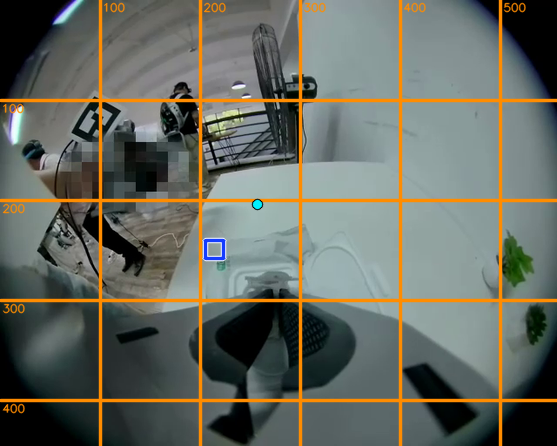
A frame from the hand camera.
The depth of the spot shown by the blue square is 7.0 inches.
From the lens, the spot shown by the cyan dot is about 9.7 inches away.
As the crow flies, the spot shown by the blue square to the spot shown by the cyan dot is 4.5 inches.
